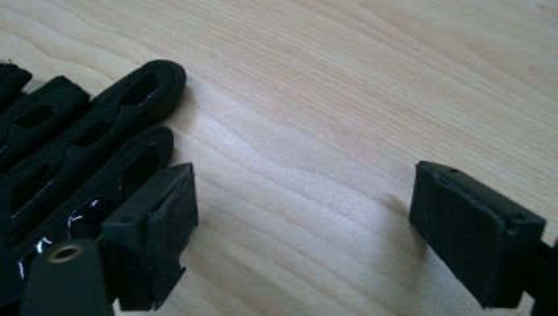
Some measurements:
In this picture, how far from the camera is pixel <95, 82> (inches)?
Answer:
around 5.4 in
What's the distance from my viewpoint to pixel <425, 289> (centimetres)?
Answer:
around 9.2 cm
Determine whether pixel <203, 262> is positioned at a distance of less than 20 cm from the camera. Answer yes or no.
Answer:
yes
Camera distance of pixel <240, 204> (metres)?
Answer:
around 0.106 m
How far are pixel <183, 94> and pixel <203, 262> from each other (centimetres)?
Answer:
around 7.7 cm
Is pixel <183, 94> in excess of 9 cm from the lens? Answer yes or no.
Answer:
yes
